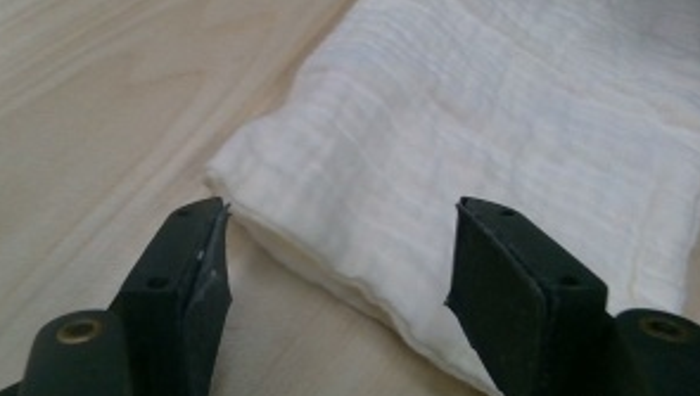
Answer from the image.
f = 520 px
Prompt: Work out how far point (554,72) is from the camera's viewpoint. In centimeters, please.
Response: 21.5 cm

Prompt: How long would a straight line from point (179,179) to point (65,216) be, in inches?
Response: 1.2 in

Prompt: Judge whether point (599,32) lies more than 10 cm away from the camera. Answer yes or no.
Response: yes

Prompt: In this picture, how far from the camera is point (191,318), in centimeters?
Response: 7.1 cm

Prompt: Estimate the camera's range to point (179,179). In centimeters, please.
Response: 14.0 cm

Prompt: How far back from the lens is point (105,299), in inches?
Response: 4.6 in

